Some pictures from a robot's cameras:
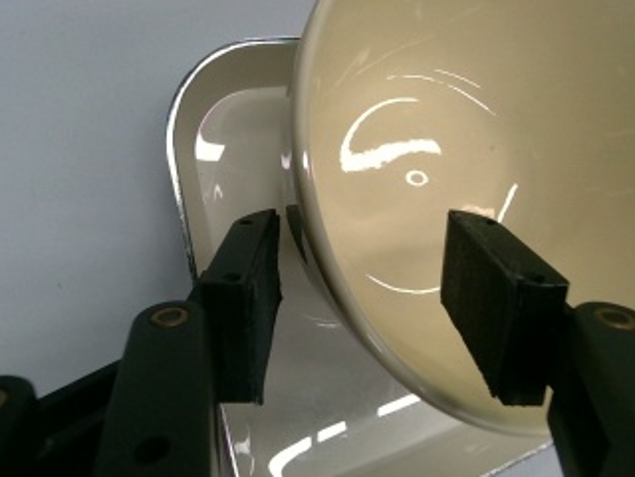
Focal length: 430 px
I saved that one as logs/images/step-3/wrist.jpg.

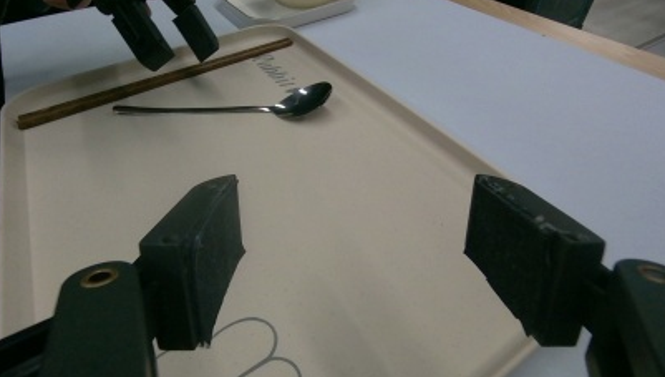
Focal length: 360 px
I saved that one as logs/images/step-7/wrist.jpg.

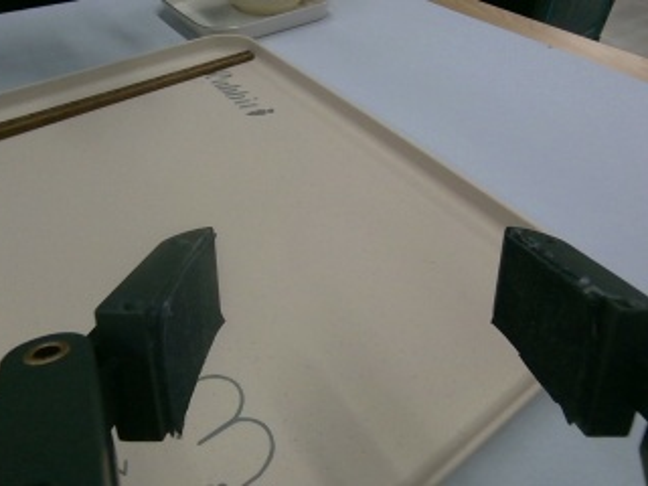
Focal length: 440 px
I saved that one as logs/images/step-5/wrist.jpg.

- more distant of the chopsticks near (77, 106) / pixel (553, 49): pixel (553, 49)
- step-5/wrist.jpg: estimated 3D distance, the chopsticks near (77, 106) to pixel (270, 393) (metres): 0.276
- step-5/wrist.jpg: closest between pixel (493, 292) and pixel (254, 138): pixel (493, 292)
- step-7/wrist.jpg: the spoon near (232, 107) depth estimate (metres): 0.298
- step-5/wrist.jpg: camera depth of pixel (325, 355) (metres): 0.185
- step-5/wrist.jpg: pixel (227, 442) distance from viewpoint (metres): 0.161
